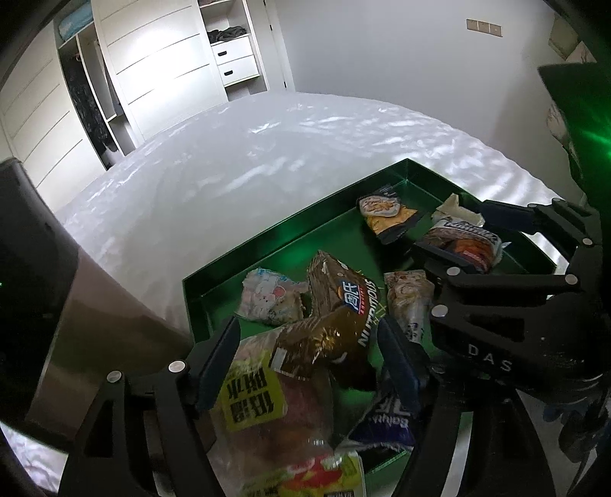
Prompt: What is the distance between the surface at <412, 103> and the surface at <492, 286>, measured point to point? Use inches. Roughly is fine.
Response: ~82 inches

Prompt: What is the distance between the surface at <445, 82> and the surface at <427, 91>, measured point to point? Use inches. Roughly is fine.
Response: ~8 inches

Prompt: What is the distance between the surface at <134, 362> and the surface at <464, 284>, measured point to point? Use inches. Roughly is fine.
Response: ~7 inches

